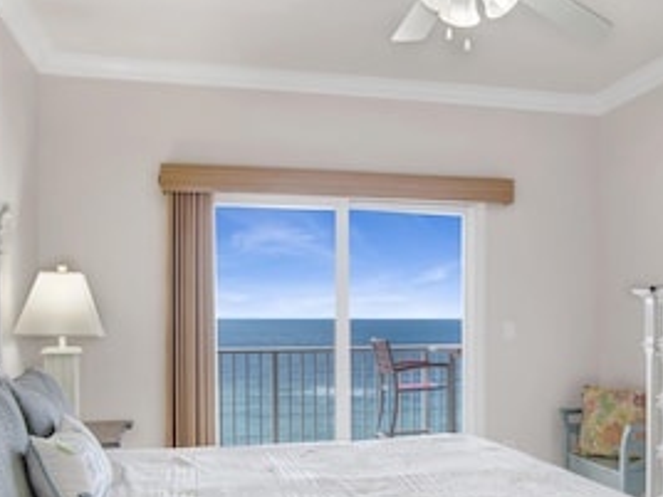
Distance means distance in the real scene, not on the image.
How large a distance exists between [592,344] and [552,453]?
750 mm

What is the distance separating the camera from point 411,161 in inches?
197

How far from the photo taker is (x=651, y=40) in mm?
4022

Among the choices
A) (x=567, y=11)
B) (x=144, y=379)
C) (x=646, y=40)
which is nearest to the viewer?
(x=567, y=11)

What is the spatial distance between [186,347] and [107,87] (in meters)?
1.46

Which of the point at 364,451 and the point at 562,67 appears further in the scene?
the point at 562,67

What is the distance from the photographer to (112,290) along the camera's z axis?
4754mm

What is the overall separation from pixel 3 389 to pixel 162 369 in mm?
2283

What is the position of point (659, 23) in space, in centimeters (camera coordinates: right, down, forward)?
(155, -107, 379)

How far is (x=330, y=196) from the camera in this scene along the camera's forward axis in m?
4.92

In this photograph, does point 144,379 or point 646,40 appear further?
point 144,379

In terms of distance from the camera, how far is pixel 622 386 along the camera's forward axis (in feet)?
15.5

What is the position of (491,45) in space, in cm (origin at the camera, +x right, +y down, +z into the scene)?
(83, -103, 422)

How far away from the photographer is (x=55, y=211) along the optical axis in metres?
4.74

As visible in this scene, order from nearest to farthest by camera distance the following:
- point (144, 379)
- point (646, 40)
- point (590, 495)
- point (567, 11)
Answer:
point (590, 495)
point (567, 11)
point (646, 40)
point (144, 379)

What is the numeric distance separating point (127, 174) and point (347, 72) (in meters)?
1.33

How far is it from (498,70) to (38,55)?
7.84 ft

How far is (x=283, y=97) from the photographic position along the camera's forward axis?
4.95 meters

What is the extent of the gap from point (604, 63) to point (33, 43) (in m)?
2.91

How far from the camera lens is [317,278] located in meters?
5.09

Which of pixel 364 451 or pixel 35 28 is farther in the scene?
pixel 35 28

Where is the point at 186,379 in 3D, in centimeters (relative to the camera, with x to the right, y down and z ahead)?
(-77, 73, 468)

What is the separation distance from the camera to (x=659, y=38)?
13.1 feet
